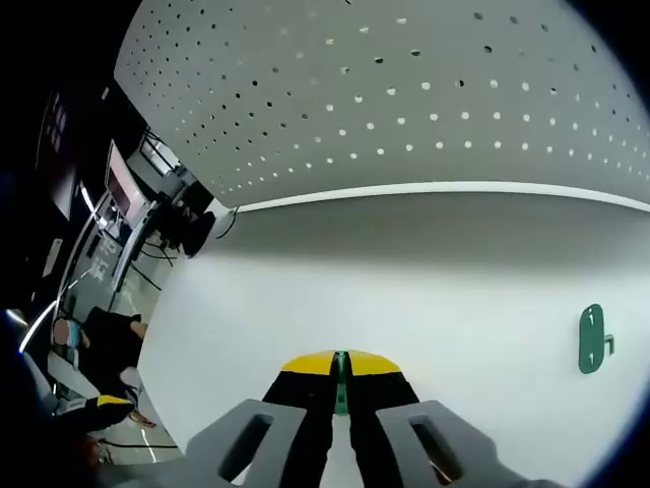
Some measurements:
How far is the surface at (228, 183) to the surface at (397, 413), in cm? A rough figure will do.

33

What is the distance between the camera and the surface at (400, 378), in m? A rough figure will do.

0.07

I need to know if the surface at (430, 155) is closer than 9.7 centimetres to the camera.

no

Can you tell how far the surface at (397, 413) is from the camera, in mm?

50

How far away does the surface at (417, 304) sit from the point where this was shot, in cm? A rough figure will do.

14

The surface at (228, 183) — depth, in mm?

278

